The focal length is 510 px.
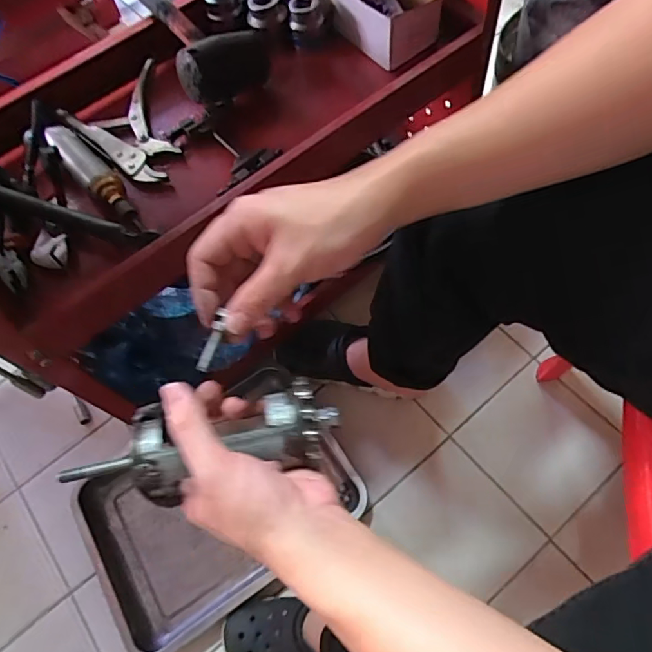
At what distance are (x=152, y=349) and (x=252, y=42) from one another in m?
0.428

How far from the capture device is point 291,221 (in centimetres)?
28.0

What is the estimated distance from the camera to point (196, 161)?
62.5 cm

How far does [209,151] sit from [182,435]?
45.7cm

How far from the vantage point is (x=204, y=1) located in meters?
0.652

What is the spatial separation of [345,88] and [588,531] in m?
0.710

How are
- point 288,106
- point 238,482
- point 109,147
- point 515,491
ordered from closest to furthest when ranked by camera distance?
point 238,482
point 109,147
point 288,106
point 515,491

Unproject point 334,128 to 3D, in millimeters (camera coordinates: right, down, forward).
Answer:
(10, -218, 559)

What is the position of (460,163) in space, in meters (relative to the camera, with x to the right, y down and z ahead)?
(0.077, -0.092, 0.288)

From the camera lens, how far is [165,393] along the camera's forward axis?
290mm

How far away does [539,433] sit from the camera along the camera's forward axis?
78.4cm

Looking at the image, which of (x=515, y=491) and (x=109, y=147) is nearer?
(x=109, y=147)

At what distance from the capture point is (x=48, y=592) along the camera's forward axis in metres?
0.733

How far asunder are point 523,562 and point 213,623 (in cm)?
43.4

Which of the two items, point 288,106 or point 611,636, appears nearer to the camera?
point 611,636

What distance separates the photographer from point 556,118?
0.924ft

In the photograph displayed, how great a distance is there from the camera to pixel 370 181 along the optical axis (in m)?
0.287

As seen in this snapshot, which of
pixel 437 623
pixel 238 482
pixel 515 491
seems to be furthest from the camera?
pixel 515 491

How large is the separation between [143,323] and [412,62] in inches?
19.97

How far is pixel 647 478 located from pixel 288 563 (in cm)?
33.0

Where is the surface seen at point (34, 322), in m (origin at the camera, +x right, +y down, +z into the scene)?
(-0.271, -0.003, 0.471)

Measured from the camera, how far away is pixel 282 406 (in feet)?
1.005

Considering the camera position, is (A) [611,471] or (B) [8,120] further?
(A) [611,471]
